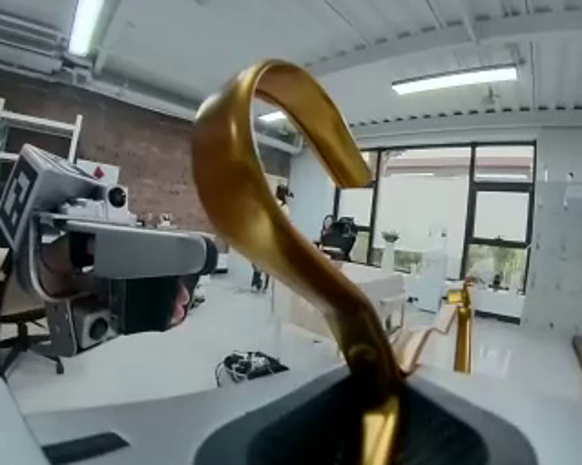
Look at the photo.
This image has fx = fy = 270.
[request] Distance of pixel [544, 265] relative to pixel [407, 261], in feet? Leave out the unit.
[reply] 6.5
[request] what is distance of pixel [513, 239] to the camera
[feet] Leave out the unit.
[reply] 9.0
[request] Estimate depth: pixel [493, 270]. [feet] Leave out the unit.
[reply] 9.6
